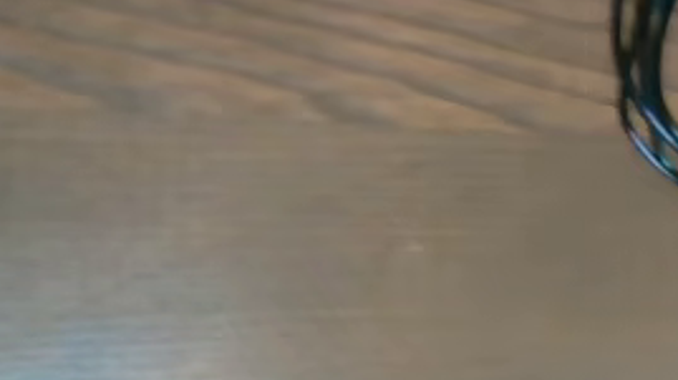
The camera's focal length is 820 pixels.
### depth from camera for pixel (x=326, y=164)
34.1cm

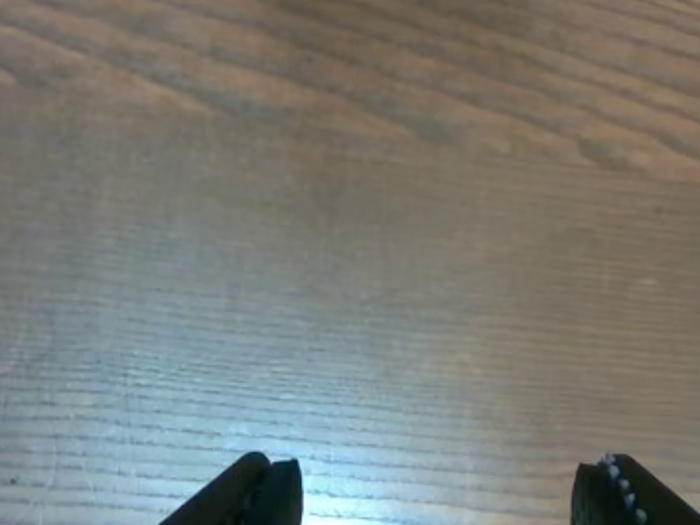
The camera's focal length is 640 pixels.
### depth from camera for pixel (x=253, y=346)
28.9cm

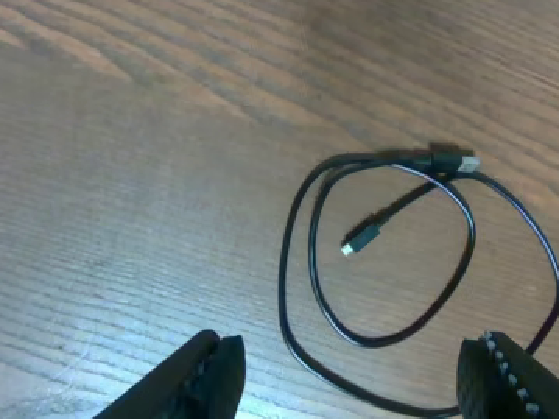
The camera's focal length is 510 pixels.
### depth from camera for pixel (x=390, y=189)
32.6cm

